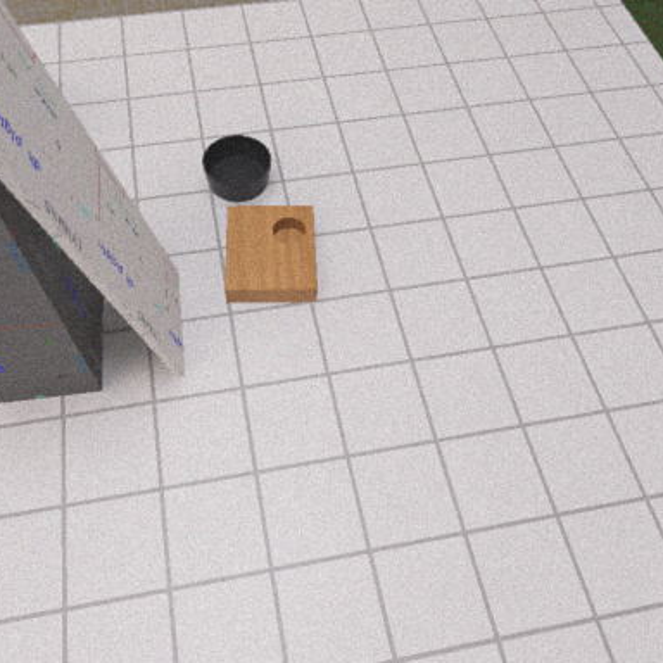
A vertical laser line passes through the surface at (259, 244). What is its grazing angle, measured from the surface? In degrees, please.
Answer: About 90°
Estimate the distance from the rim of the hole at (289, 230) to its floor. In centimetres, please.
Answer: About 1 cm
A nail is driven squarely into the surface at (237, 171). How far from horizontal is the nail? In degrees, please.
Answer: About 90°
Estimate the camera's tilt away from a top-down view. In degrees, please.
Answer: About 30°
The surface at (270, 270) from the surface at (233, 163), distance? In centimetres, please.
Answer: About 10 cm
